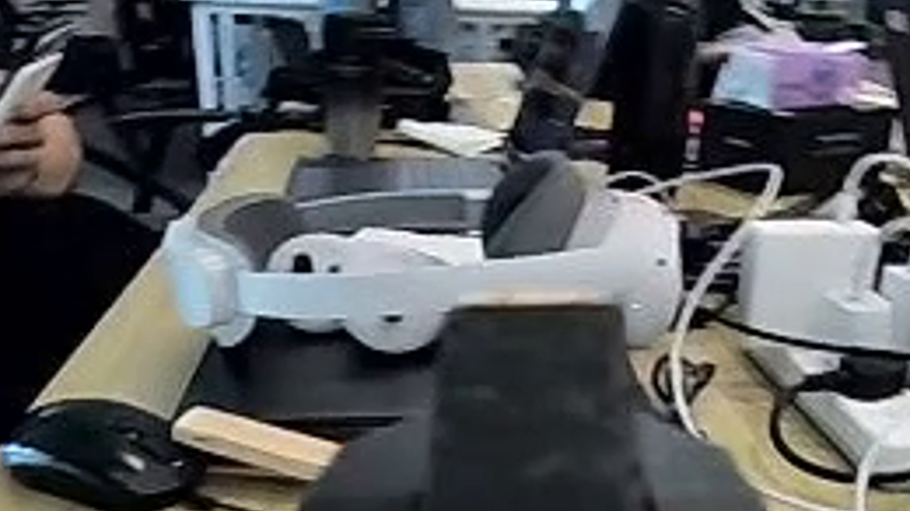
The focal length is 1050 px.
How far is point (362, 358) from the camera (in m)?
0.633
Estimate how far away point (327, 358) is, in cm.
63.1
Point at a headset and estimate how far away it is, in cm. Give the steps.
Position in the image: (250, 260)
Opposite edges: (166, 263), (677, 247)
Apparent span = √((677 − 166)² + (263 − 247)²) = 511 px
Real span ≈ 28.4 cm
Distance = focal length × real span / apparent span = 1050 × 28.4 / 511 = 58.4 cm
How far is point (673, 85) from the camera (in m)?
1.149
